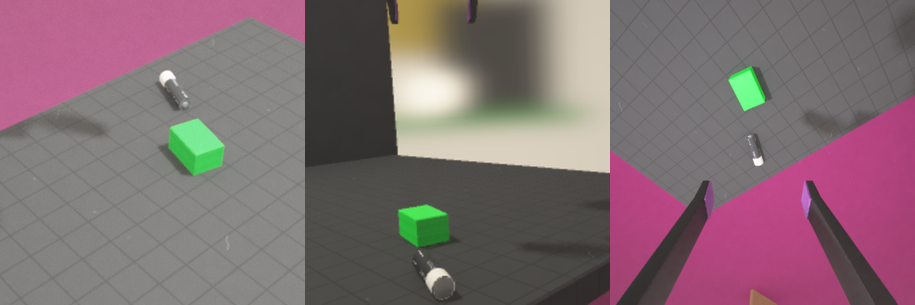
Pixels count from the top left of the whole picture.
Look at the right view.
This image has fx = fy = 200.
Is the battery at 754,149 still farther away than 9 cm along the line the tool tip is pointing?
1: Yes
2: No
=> 1
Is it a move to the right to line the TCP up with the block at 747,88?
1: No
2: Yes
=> 1
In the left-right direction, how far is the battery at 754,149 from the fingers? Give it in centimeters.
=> 0.8 cm to the left
